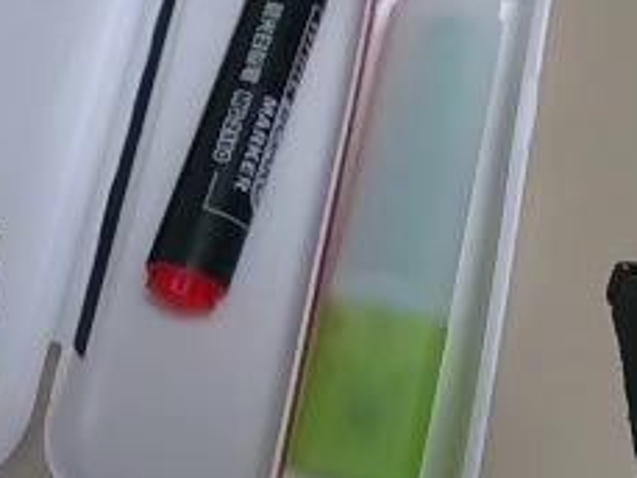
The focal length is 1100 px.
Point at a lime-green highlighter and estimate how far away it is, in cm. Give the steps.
Position in the image: (376, 348)
Endpoints: (336, 230), (461, 254)
Size in the image = sqrt((461 - 336)**2 + (254 - 230)**2) = 127 px
Actual size ~ 2.7 cm
Depth = focal length * actual size / size in the image = 1100 * 2.7 / 127 = 23.4 cm
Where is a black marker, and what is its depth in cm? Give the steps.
Position in the image: (215, 198)
Endpoints: (226, 51), (298, 78)
Size in the image = sqrt((298 - 226)**2 + (78 - 51)**2) = 77 px
Actual size ~ 1.7 cm
Depth = focal length * actual size / size in the image = 1100 * 1.7 / 77 = 24.3 cm
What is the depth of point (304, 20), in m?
0.246
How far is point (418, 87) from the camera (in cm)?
24.4
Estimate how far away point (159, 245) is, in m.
0.232
